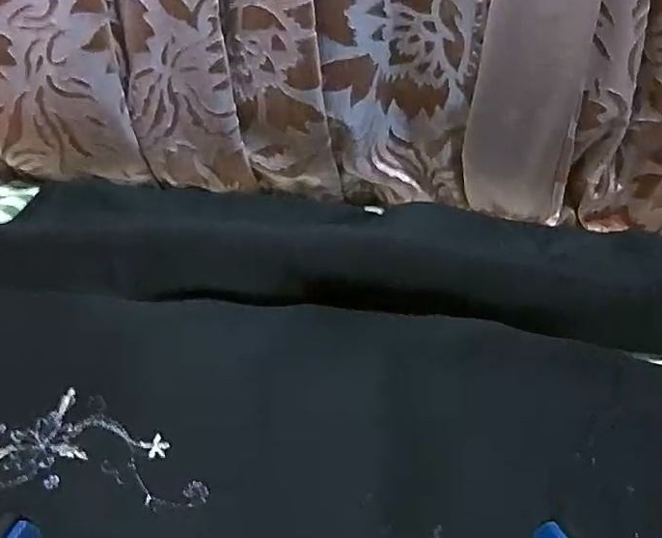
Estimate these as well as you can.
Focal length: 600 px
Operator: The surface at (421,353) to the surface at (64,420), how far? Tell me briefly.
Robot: Around 193 mm.
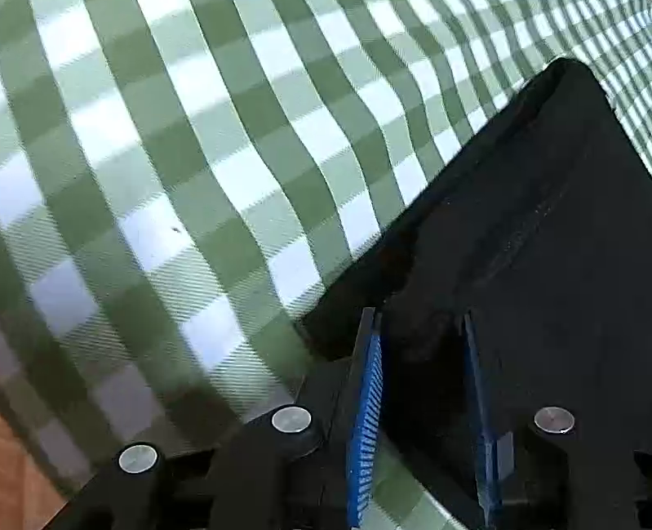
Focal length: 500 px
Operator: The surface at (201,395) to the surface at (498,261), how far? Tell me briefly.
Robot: Around 104 mm.
